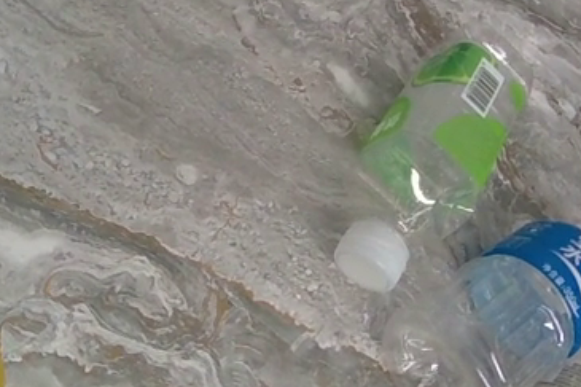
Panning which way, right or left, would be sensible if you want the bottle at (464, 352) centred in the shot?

right

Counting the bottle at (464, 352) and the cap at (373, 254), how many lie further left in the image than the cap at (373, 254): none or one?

none

